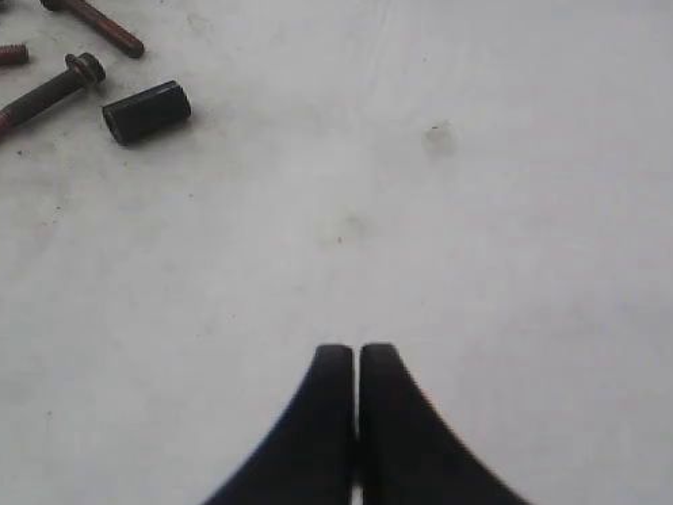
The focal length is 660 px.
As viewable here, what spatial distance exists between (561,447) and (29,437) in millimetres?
168

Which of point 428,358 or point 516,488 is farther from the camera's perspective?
point 428,358

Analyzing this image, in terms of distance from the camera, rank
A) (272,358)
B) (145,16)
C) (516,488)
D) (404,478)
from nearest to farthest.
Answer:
1. (404,478)
2. (516,488)
3. (272,358)
4. (145,16)

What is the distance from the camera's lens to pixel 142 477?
20.9 cm

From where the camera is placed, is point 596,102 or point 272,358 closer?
point 272,358

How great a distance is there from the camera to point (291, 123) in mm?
305

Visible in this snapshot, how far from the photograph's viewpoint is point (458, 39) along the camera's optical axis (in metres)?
0.349

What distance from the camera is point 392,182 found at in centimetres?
28.5

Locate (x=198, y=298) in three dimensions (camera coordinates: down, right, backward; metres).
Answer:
(0.017, -0.051, -0.247)

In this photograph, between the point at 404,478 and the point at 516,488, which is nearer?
the point at 404,478

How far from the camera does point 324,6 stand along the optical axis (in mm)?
363

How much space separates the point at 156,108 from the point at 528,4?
219mm

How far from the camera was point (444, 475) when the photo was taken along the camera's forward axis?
0.077 metres

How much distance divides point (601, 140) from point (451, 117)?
71 mm

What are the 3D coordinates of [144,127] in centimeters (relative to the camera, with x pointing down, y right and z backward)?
(-5.5, -8.5, -29.5)

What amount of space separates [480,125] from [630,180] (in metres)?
0.071

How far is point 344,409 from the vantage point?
0.093m

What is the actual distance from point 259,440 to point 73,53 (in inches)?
8.71

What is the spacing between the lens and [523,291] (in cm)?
25.3

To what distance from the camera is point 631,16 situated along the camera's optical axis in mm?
367

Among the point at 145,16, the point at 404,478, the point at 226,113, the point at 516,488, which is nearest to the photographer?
the point at 404,478

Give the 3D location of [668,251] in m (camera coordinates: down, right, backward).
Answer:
(-0.001, 0.134, -0.266)

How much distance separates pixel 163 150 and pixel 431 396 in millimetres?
156
